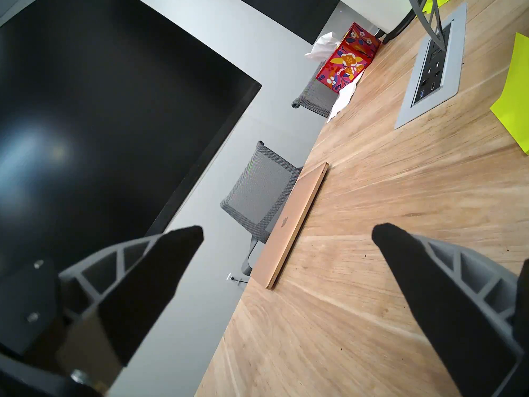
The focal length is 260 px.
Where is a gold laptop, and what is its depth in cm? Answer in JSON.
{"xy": [275, 259], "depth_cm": 52.8}
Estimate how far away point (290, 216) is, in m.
0.619
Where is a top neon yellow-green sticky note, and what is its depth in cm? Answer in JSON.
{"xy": [525, 102], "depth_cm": 17.3}
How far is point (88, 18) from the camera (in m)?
0.311
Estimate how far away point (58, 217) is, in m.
0.226
